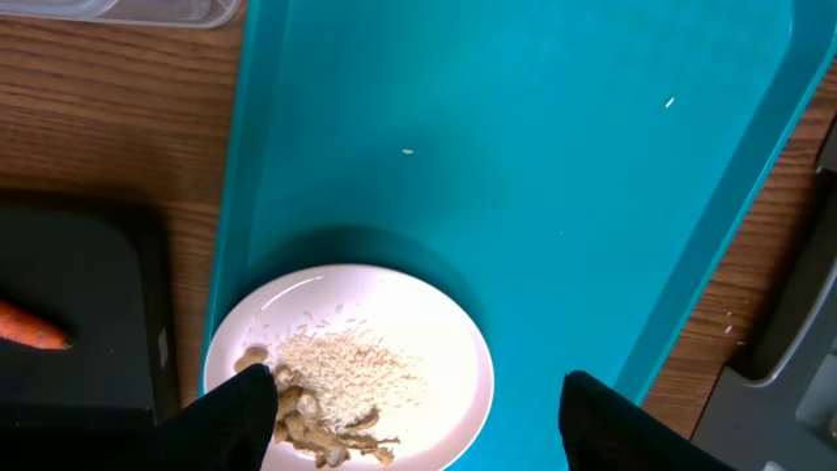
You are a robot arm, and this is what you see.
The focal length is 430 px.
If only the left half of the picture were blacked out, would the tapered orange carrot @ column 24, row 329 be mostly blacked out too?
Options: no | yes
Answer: yes
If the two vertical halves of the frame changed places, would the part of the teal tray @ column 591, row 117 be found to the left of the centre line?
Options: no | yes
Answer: yes
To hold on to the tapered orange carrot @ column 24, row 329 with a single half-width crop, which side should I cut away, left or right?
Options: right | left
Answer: right
